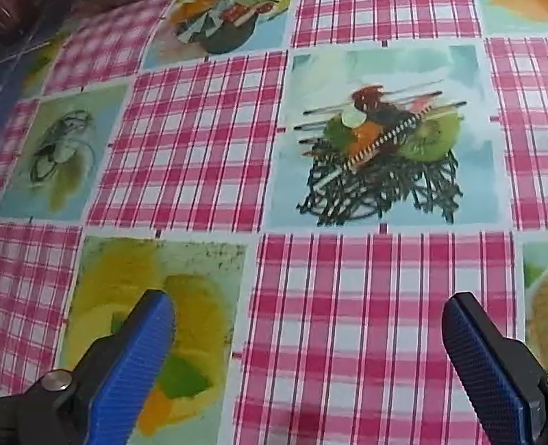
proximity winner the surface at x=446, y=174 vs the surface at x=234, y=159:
surface at x=446, y=174
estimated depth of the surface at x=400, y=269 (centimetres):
18.4
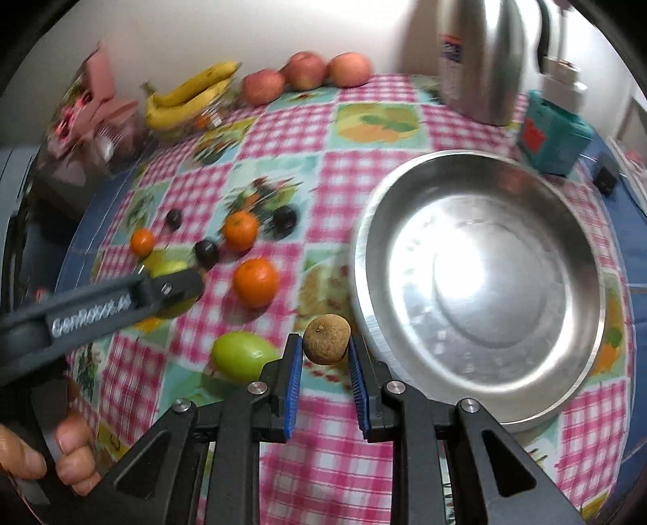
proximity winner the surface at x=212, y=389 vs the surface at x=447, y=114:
surface at x=212, y=389
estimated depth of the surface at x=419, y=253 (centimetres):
19.2
